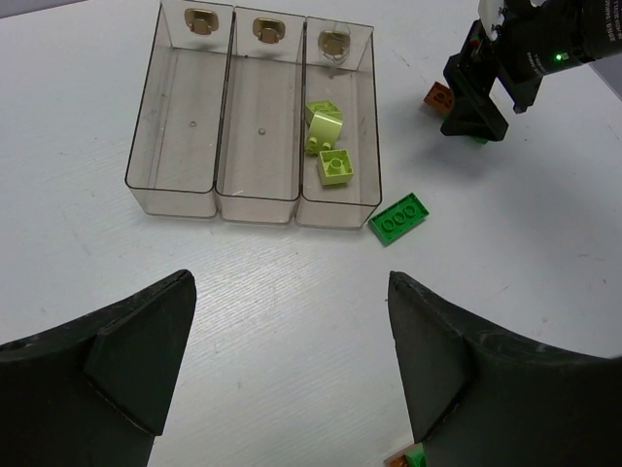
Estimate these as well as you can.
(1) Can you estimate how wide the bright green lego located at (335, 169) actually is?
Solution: 3.7cm
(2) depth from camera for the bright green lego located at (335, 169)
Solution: 41.4cm
